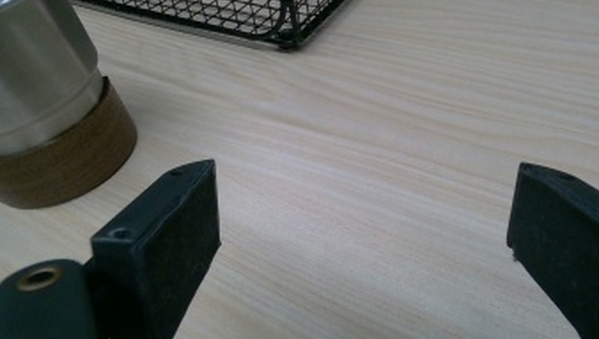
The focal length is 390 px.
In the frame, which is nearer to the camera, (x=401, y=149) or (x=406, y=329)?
(x=406, y=329)

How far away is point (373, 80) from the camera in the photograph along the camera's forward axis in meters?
0.214

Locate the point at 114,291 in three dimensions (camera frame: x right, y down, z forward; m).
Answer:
(-0.030, 0.020, 0.065)

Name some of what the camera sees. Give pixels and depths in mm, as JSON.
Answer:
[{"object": "cup", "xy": [22, 91], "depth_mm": 143}]

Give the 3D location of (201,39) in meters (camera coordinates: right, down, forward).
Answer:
(-0.067, -0.089, 0.264)

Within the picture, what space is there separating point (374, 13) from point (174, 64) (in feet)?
0.463

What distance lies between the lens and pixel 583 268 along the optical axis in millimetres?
68

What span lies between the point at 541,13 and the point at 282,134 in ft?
0.652

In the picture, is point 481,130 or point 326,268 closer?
point 326,268

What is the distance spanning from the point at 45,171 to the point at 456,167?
176mm

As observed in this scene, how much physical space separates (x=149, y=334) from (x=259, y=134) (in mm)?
138

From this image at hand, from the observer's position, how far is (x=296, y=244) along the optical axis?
153 millimetres

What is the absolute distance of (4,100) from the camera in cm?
14.1

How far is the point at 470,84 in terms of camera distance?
20.4cm

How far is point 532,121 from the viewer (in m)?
0.181

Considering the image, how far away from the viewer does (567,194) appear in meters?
0.073

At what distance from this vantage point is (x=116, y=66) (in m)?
0.253

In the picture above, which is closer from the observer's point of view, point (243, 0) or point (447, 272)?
point (447, 272)
